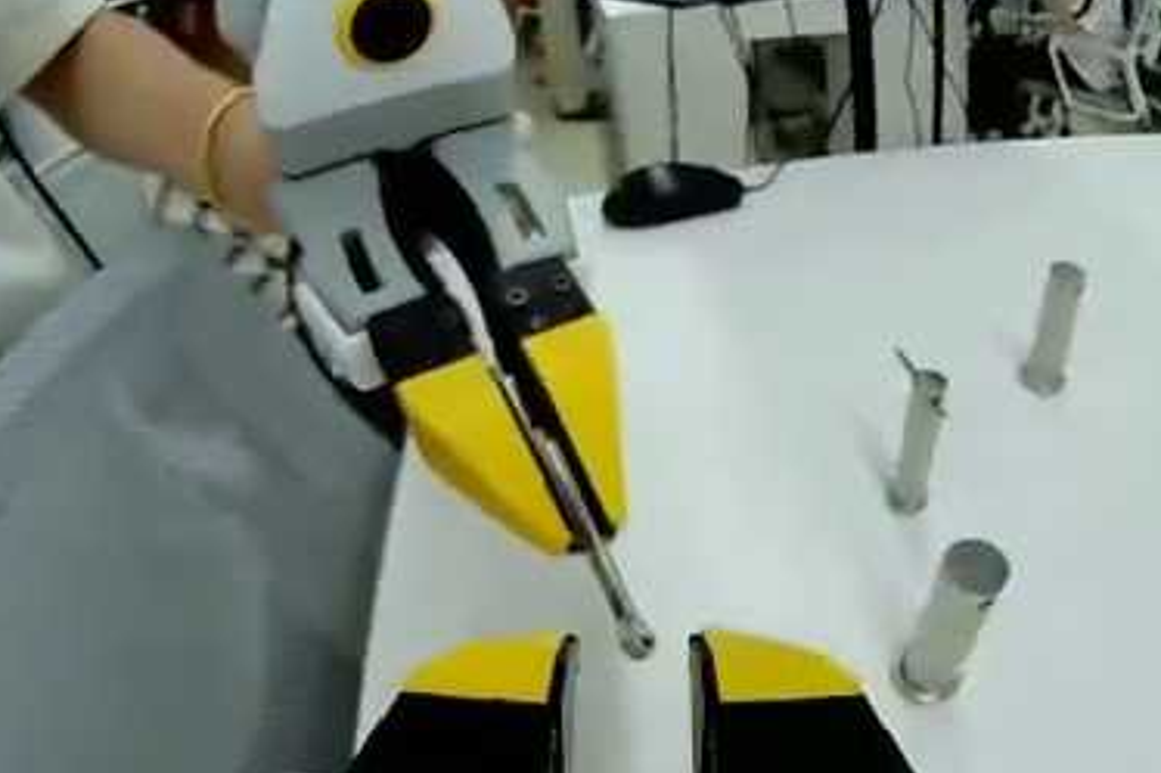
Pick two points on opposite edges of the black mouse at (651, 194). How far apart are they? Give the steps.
Real size ≈ 10.8 cm
Edge pixels: (604, 203), (739, 180)
Apparent size = √((739 − 604)² + (203 − 180)²) = 137 px
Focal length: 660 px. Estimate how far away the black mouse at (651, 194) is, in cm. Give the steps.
Distance from the camera = focal length × real size / apparent size = 660 × 10.8 / 137 = 52.0 cm
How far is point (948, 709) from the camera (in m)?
0.169
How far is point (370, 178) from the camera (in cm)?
17.6
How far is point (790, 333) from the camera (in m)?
0.355
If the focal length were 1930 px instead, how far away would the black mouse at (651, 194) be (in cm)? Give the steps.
Distance from the camera = focal length × real size / apparent size = 1930 × 10.8 / 137 = 152.1 cm
